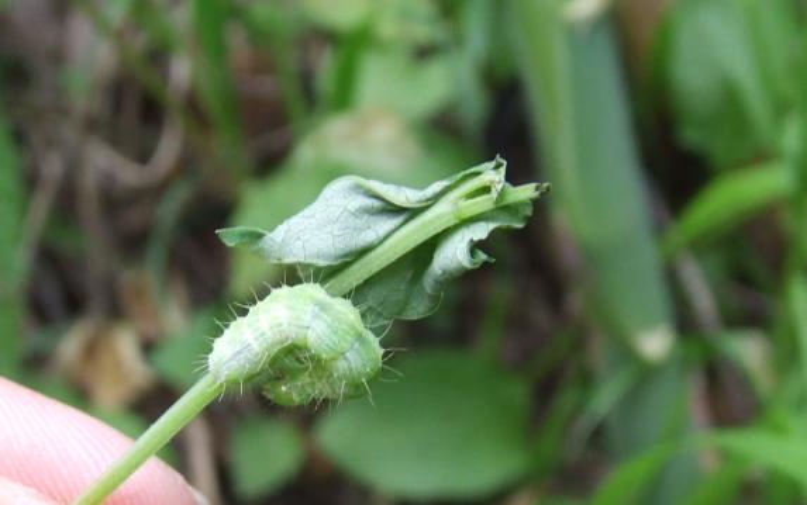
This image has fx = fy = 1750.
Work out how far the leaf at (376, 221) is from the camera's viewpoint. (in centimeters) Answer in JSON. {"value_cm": 16.8}
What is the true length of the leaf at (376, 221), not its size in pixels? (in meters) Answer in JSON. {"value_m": 0.028}
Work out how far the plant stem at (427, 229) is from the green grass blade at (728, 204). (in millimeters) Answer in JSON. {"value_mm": 128}
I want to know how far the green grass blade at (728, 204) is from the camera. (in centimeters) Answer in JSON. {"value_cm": 28.1}
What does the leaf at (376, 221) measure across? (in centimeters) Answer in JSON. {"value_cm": 1.3}
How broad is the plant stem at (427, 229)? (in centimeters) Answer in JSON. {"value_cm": 0.2}
